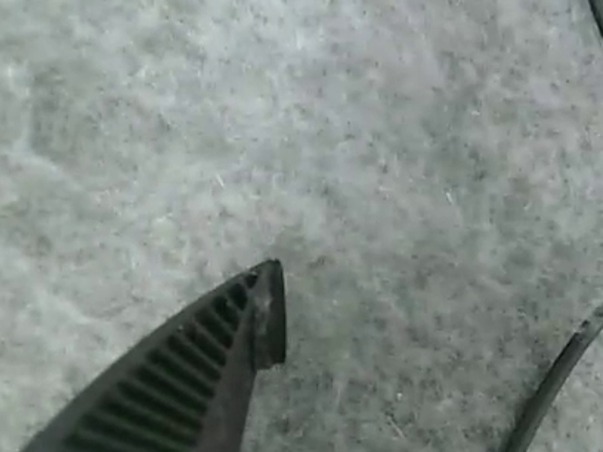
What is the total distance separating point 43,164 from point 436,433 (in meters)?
0.11

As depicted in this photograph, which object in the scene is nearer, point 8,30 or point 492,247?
point 8,30

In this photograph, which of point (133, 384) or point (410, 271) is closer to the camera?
point (133, 384)

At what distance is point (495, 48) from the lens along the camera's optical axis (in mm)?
176

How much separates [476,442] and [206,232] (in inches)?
3.20

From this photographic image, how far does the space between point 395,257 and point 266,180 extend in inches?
1.43

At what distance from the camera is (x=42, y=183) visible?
139 mm

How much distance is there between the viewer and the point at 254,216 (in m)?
0.15

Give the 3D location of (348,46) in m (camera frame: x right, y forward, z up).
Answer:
(0.012, 0.163, 0.045)

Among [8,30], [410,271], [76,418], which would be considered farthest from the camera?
[410,271]

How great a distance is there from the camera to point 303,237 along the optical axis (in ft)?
0.51

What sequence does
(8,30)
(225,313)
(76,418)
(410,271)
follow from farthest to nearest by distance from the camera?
(410,271) > (8,30) > (225,313) > (76,418)

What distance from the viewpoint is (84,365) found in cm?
13.8

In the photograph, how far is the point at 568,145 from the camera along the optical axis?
0.589 ft

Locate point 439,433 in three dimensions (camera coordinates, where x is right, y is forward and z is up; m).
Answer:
(0.032, 0.158, -0.048)

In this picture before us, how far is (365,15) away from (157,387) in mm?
109

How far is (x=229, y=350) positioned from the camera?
4.22 inches

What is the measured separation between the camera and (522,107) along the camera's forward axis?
0.580 ft

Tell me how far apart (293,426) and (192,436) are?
2.40 inches

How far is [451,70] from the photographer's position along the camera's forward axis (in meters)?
0.17

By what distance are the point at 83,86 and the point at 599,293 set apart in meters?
0.14

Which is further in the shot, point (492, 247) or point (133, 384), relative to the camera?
point (492, 247)

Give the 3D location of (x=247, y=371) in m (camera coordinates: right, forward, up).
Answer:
(-0.009, 0.116, -0.025)
